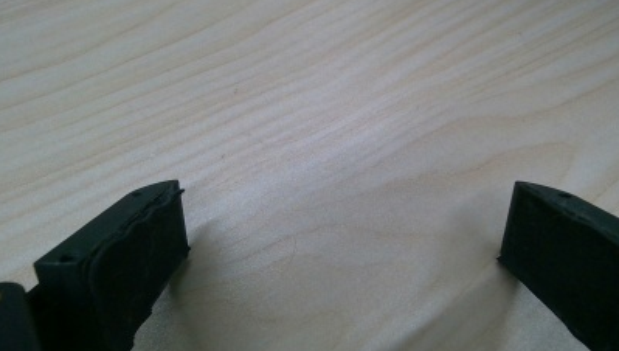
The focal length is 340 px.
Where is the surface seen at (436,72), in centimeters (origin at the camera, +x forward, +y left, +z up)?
(13.0, -5.0, 4.0)

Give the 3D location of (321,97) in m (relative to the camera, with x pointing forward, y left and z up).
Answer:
(0.125, -0.005, 0.029)

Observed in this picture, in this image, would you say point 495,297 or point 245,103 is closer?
point 495,297

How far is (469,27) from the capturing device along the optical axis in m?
0.142

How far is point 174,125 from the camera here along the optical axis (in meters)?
0.119

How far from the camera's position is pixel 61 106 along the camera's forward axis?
0.123 meters

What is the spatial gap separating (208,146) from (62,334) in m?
0.070

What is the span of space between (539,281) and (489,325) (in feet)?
0.084

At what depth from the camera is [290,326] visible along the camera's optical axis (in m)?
0.089

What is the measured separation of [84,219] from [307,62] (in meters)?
0.094

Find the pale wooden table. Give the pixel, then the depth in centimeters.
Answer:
(297, 86), 12.7 centimeters

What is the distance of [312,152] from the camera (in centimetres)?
11.4

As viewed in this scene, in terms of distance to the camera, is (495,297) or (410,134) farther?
(410,134)

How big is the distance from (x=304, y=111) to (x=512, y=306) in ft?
0.290

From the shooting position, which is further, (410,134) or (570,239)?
(410,134)

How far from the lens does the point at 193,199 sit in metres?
0.106

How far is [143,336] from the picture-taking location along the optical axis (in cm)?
8.8

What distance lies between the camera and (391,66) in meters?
0.132
